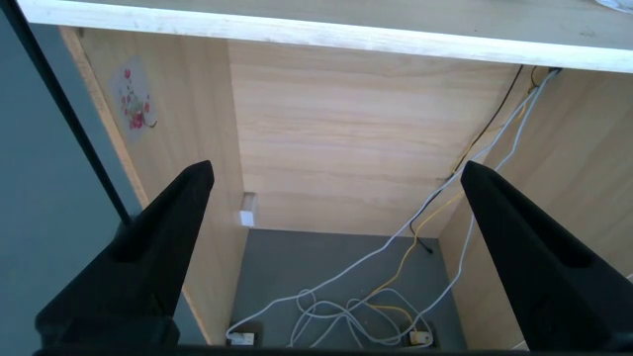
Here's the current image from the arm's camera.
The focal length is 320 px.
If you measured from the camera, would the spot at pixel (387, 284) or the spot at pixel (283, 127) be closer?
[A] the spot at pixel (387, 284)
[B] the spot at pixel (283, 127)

B

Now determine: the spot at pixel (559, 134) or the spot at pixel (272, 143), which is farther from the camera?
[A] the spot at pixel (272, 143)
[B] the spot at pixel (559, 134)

A

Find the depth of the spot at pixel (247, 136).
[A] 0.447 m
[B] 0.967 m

B

